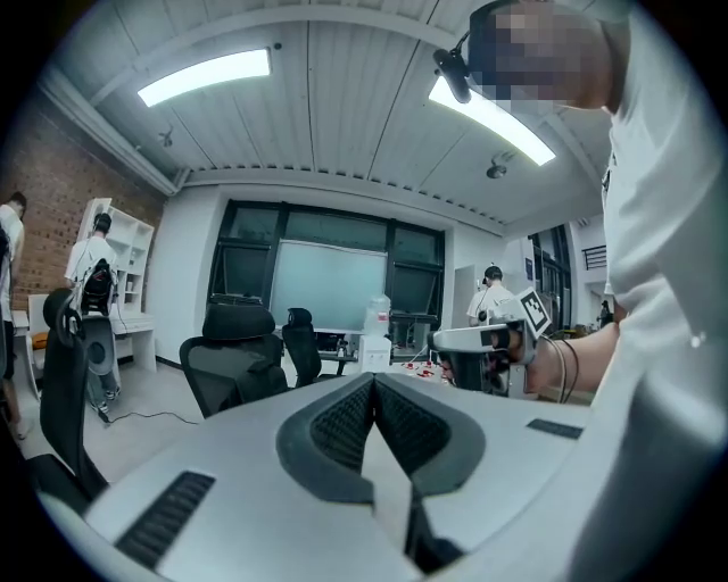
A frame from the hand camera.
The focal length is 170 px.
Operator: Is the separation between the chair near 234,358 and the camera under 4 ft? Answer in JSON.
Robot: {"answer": true}
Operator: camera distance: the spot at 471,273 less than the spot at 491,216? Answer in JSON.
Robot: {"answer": true}
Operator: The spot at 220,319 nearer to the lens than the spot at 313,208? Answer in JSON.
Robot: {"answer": true}
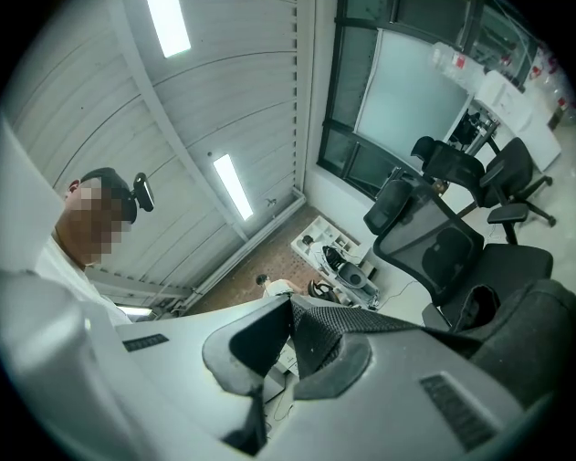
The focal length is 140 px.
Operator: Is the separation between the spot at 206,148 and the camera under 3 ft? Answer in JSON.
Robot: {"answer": false}
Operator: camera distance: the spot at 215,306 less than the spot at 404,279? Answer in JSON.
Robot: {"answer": false}
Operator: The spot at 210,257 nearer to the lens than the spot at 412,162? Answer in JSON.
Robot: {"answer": false}
